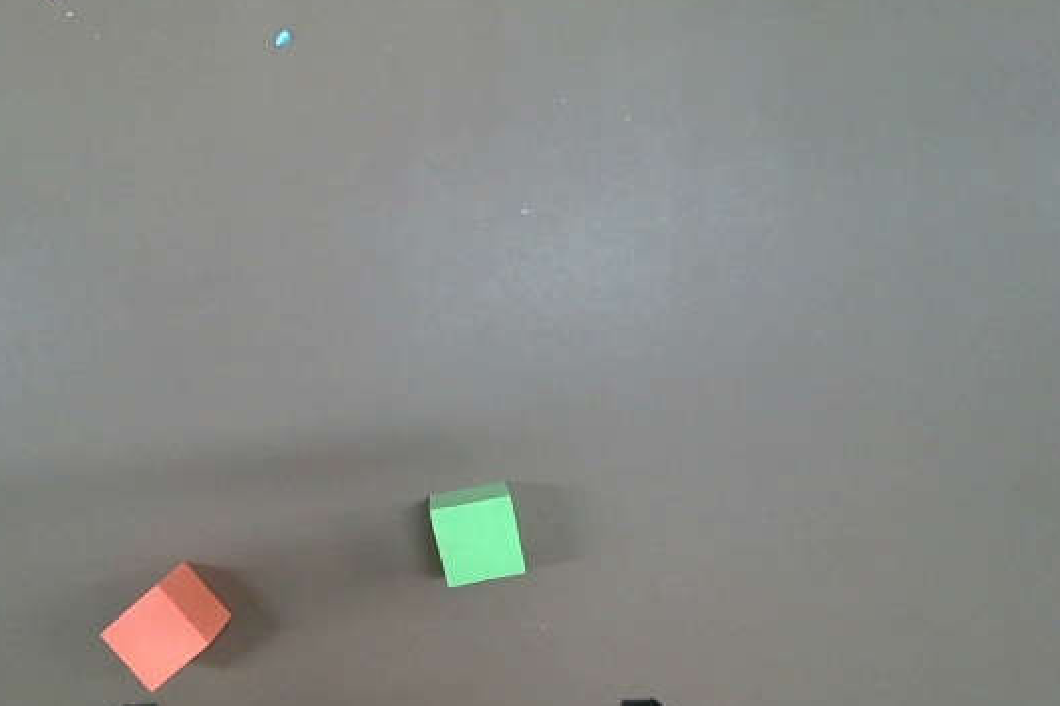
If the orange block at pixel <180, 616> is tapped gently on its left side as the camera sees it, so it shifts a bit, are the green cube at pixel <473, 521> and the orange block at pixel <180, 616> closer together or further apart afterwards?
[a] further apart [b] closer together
b
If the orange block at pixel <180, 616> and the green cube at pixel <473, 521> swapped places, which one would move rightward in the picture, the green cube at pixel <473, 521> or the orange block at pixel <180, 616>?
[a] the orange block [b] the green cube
a
